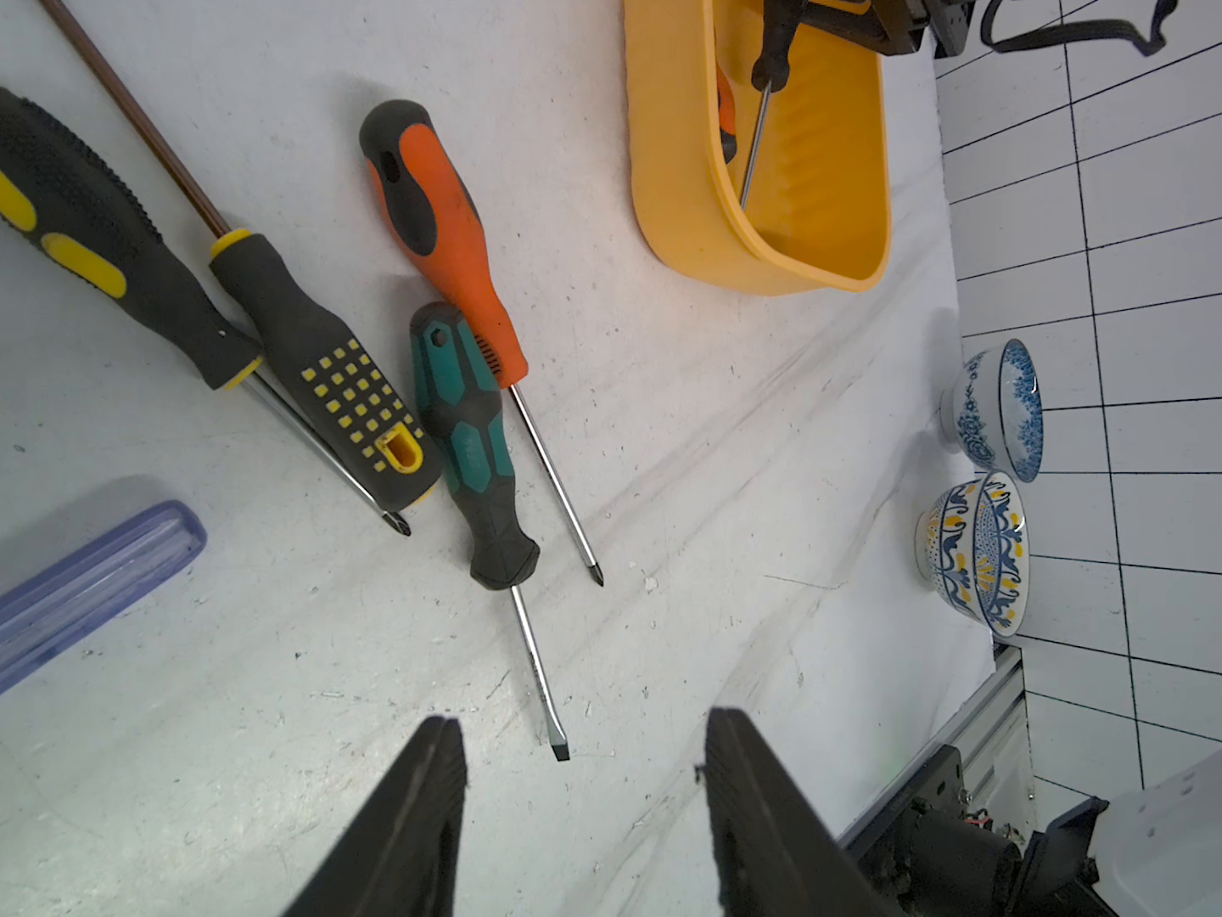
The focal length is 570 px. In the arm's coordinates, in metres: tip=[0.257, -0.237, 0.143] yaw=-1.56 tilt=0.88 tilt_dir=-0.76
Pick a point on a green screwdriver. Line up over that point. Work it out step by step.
Green screwdriver: pixel (459, 395)
Spot straight below the gripper: (323, 605)
Error right in the image ≈ 0.033 m
Error up in the image ≈ 0.066 m
Image right, in the arm's axes = (cos(yaw), sin(yaw)) = (cos(-1.56), sin(-1.56)) = (0.011, -1.000)
Image up, in the arm's axes = (-sin(yaw), cos(yaw)) = (1.000, 0.011)
Move = error right · image right + error up · image up = 0.033 · (0.011, -1.000) + 0.066 · (1.000, 0.011) = (0.066, -0.032) m
Target = tip + move = (0.257, -0.237) + (0.066, -0.032) = (0.323, -0.269) m
Distance to move = √(0.066² + (-0.032)²) = 0.073 m
Lined up already (within 0.02 m)? 0.073 ≥ 0.02, so no
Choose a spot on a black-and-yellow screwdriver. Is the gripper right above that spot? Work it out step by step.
Black-and-yellow screwdriver: pixel (29, 165)
Spot straight below the gripper: (323, 605)
Error right in the image ≈ -0.079 m
Error up in the image ≈ 0.108 m
Image right, in the arm's axes = (cos(yaw), sin(yaw)) = (cos(-1.56), sin(-1.56)) = (0.011, -1.000)
Image up, in the arm's axes = (-sin(yaw), cos(yaw)) = (1.000, 0.011)
Move = error right · image right + error up · image up = -0.079 · (0.011, -1.000) + 0.108 · (1.000, 0.011) = (0.107, 0.080) m
Target = tip + move = (0.257, -0.237) + (0.107, 0.080) = (0.364, -0.157) m
Distance to move = √(0.107² + 0.080²) = 0.134 m
Lined up (within 0.02 m)? 0.134 ≥ 0.02, so no
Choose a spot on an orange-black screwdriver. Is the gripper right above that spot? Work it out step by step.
Orange-black screwdriver: pixel (425, 200)
Spot straight below the gripper: (323, 605)
Error right in the image ≈ 0.018 m
Error up in the image ≈ 0.127 m
Image right, in the arm's axes = (cos(yaw), sin(yaw)) = (cos(-1.56), sin(-1.56)) = (0.011, -1.000)
Image up, in the arm's axes = (-sin(yaw), cos(yaw)) = (1.000, 0.011)
Move = error right · image right + error up · image up = 0.018 · (0.011, -1.000) + 0.127 · (1.000, 0.011) = (0.127, -0.017) m
Target = tip + move = (0.257, -0.237) + (0.127, -0.017) = (0.384, -0.254) m
Distance to move = √(0.127² + (-0.017)²) = 0.128 m
Lined up (within 0.02 m)? 0.128 ≥ 0.02, so no
